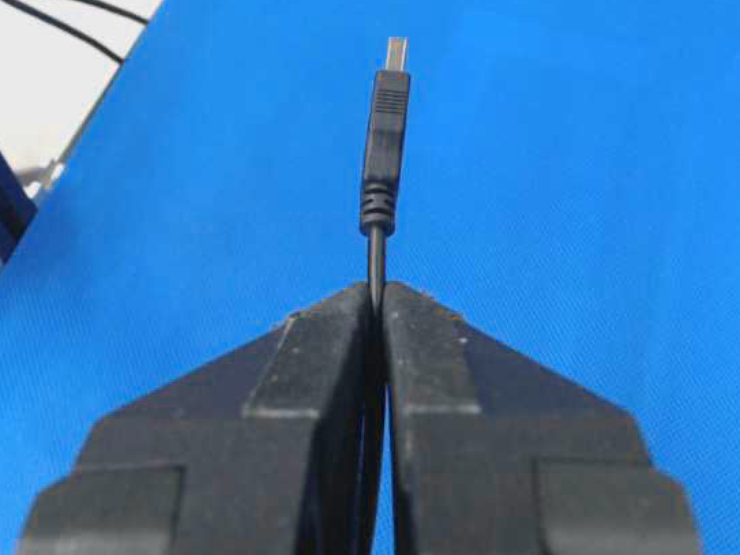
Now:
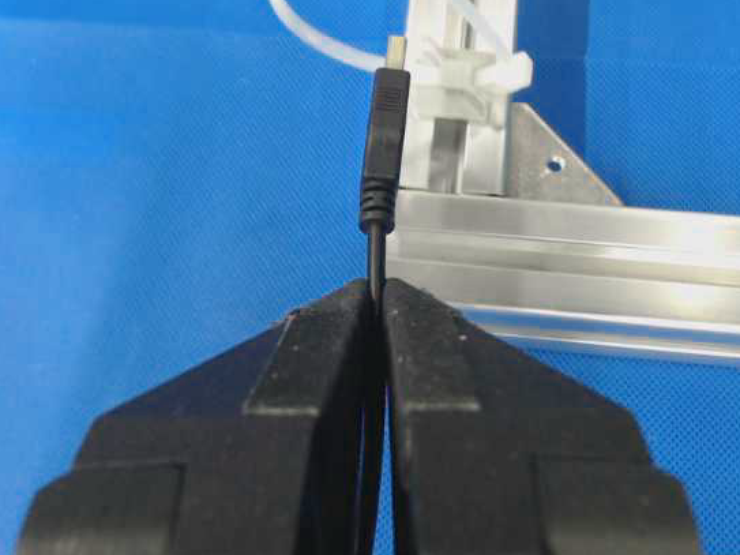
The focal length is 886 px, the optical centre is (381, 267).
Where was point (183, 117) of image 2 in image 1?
out of view
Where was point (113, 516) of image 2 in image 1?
on the gripper
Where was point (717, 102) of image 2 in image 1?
out of view
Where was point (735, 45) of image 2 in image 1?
out of view
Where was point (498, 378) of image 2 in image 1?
on the gripper
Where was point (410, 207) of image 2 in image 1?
out of view
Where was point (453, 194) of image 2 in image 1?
out of view
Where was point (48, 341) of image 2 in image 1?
out of view
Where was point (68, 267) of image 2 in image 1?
out of view
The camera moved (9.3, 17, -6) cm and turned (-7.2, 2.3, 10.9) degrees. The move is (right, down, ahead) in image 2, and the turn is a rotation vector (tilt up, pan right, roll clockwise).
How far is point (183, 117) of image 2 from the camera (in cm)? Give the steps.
Match in image 1: out of view, so can't triangulate
Depth ≈ 26.0 cm
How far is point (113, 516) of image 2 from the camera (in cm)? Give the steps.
Match in image 1: it moves with the camera, so can't triangulate
Depth ≈ 6.8 cm
